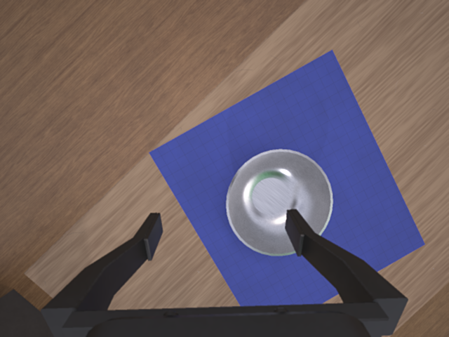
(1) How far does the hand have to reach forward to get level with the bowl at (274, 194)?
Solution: Approx. 16.7 cm.
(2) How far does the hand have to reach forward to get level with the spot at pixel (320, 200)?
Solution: Approx. 13.9 cm.
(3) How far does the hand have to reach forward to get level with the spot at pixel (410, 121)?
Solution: Approx. 21.2 cm.
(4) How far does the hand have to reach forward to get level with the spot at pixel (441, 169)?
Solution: Approx. 19.2 cm.
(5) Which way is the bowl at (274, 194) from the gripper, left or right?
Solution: Easy: right.
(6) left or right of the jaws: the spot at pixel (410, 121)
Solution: The answer is right.
